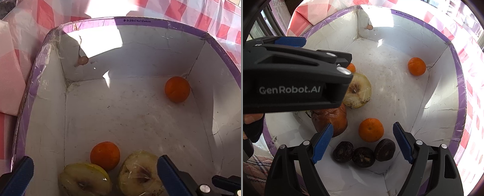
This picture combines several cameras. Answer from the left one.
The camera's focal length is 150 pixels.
3D dist the small orange seen at (105,155) to the red-and-white checked cloth seen at (165,3): 37.0 centimeters
distance camera to the white box seen at (45,126): 14.8 centimeters
Distance (the surface at (160,9), the surface at (189,121)): 27.9 centimeters
nearest to cam (the small orange seen at (105,155)|the red-and-white checked cloth seen at (165,3)): the small orange
the surface at (219,93) distance from viewpoint: 20.7 centimeters
the surface at (73,169) distance from lens: 15.9 centimeters
nearest pick (the surface at (45,55), the surface at (3,185)): the surface at (3,185)
straight-line distance the white box seen at (45,126) to the surface at (219,93): 25.2 centimeters
